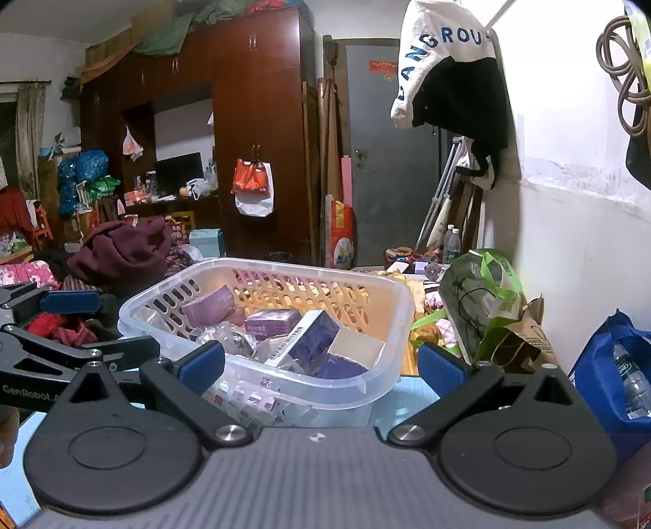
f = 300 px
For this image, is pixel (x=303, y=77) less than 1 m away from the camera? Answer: No.
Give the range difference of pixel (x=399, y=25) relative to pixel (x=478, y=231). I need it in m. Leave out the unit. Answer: 0.61
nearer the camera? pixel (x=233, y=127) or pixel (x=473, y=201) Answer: pixel (x=473, y=201)
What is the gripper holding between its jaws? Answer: Nothing; its jaws are open.
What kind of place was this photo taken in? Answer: It is a cluttered room in what looks like a home.
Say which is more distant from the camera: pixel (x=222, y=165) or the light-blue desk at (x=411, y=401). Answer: pixel (x=222, y=165)
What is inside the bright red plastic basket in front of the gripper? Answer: The basket is whitish and translucent, not red.
